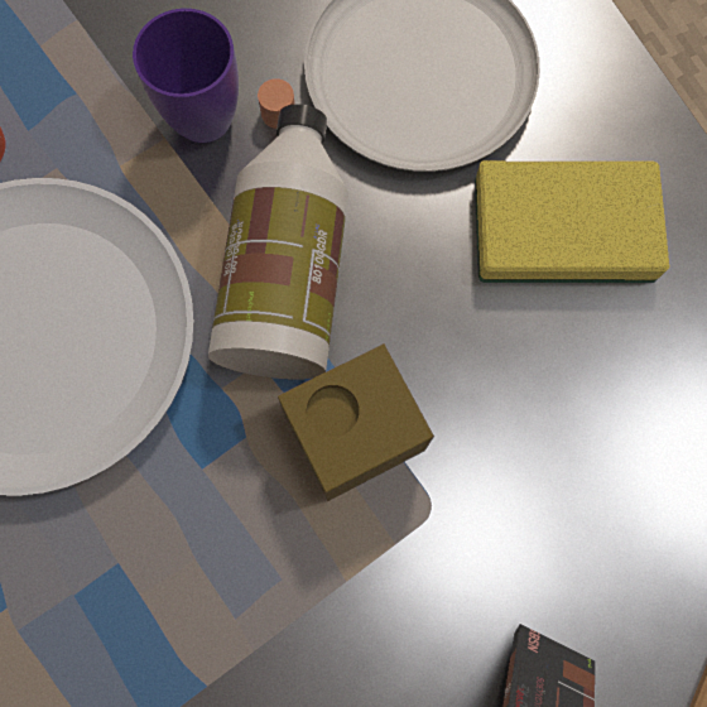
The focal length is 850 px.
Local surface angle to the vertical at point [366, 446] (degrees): 90
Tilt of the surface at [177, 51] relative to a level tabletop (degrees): 84
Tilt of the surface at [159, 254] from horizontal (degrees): 34
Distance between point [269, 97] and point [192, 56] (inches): 2
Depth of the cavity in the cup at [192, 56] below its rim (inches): 3
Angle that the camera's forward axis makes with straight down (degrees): 15
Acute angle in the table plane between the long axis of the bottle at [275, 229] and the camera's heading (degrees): 5
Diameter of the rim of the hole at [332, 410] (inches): 1
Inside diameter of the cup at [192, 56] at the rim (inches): 2
